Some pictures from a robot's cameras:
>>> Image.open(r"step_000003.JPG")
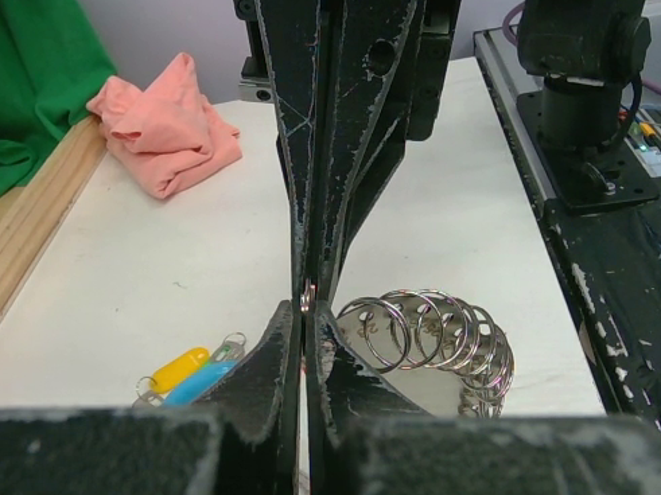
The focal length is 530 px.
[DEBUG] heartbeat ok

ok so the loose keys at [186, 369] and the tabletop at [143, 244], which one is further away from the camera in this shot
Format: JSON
{"result": "tabletop"}
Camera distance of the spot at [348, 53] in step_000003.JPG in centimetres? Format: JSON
{"result_cm": 14.1}
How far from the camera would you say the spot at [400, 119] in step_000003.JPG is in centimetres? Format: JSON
{"result_cm": 18.5}
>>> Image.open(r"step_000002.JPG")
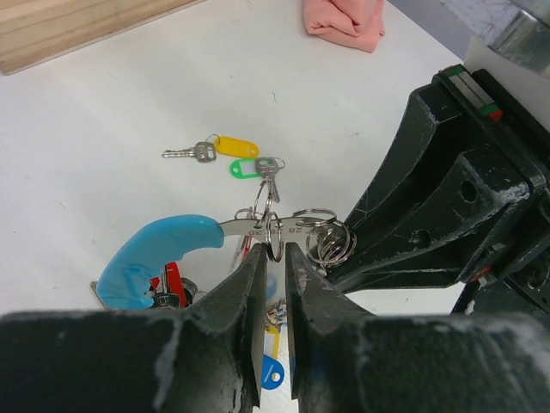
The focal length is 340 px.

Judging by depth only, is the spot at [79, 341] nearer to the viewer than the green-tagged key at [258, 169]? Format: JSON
{"result": true}
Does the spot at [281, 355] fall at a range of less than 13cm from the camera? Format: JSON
{"result": false}
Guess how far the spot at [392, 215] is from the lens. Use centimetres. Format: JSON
{"result_cm": 15.9}
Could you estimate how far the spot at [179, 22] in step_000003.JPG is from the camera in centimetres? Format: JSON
{"result_cm": 70.5}
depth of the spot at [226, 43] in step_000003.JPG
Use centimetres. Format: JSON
{"result_cm": 72.3}
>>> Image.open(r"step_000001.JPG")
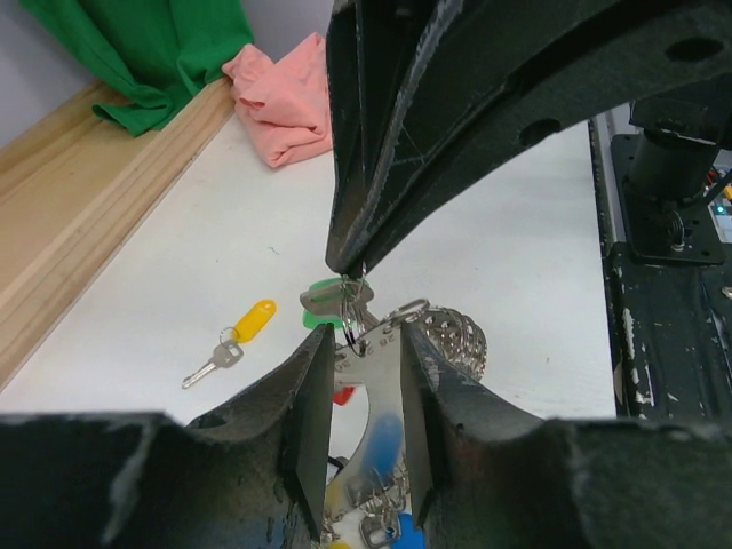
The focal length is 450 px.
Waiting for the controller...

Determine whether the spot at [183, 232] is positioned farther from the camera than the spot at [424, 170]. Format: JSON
{"result": true}
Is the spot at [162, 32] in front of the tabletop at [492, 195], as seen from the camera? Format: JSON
{"result": false}
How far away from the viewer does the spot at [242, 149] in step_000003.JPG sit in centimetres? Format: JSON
{"result_cm": 61.9}
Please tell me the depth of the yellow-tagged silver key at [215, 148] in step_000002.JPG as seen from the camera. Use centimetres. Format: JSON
{"result_cm": 34.9}
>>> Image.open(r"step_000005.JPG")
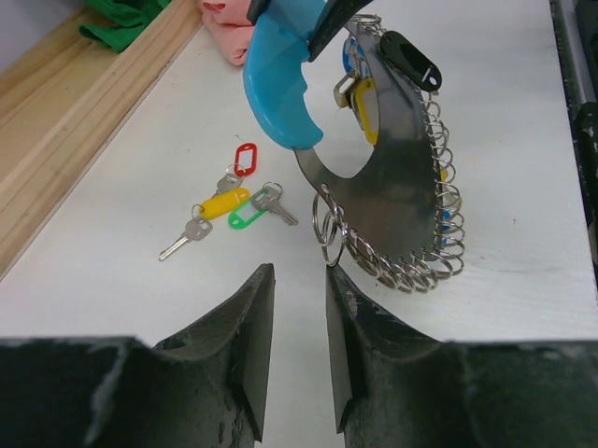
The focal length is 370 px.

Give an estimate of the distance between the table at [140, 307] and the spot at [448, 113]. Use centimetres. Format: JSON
{"result_cm": 32.1}
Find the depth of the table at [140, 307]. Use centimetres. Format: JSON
{"result_cm": 28.5}
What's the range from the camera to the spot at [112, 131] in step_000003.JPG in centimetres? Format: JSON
{"result_cm": 60.1}
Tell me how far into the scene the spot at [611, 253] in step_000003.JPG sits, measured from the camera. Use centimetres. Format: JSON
{"result_cm": 38.4}
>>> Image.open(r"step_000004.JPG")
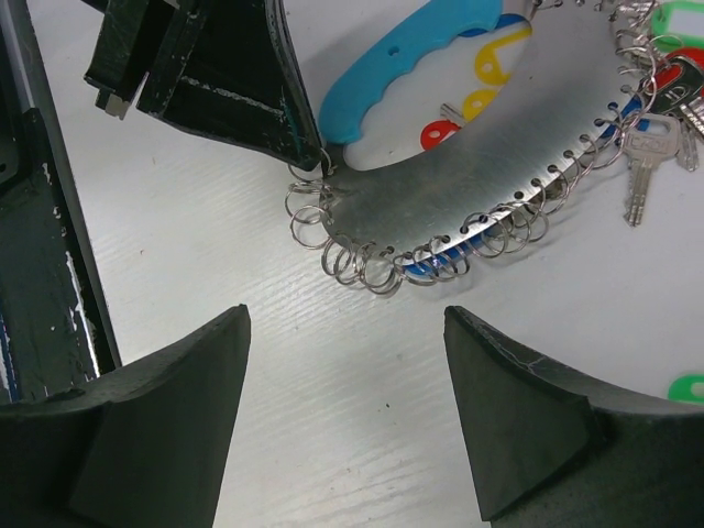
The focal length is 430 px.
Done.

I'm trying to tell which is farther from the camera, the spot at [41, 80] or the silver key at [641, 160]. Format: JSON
{"result": "spot at [41, 80]"}
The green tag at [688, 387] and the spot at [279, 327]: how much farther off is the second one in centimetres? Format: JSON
{"result_cm": 5.1}
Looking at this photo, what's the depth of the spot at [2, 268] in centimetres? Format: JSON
{"result_cm": 27.9}
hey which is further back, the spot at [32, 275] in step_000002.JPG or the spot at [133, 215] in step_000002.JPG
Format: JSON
{"result": "spot at [133, 215] in step_000002.JPG"}
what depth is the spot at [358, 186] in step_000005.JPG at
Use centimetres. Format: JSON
{"result_cm": 15.5}
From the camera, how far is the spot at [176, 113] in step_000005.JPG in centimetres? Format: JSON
{"result_cm": 45.0}
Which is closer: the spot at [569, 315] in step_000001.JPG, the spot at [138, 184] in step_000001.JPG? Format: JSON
{"result": "spot at [569, 315] in step_000001.JPG"}
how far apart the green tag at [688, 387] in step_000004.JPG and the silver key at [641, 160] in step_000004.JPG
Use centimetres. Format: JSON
{"result_cm": 10.1}
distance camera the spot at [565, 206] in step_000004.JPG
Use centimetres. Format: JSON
{"result_cm": 20.0}
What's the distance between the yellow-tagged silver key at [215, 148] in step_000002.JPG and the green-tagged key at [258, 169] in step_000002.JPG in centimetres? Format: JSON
{"result_cm": 5.0}
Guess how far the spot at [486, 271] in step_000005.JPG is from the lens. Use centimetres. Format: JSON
{"result_cm": 24.2}
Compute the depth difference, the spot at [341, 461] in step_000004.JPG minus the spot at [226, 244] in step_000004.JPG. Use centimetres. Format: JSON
{"result_cm": -3.7}
